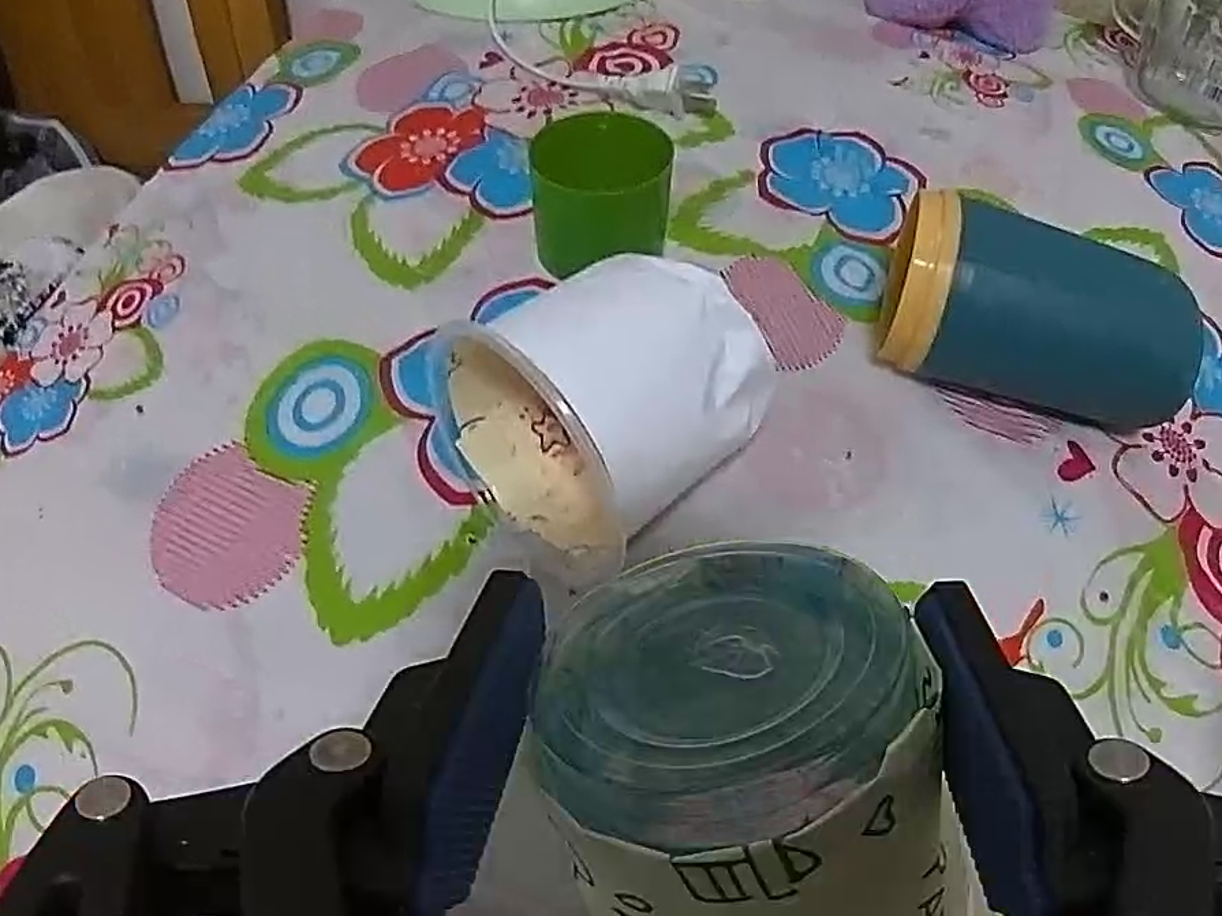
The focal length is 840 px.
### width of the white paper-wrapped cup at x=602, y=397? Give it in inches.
Roughly 2.4 inches.

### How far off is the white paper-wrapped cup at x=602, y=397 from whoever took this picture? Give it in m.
0.190 meters, roughly.

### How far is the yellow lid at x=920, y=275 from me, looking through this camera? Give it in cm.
Somewhere near 25.3 centimeters.

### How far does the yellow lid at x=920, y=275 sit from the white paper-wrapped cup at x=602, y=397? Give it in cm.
Looks like 11.4 centimeters.

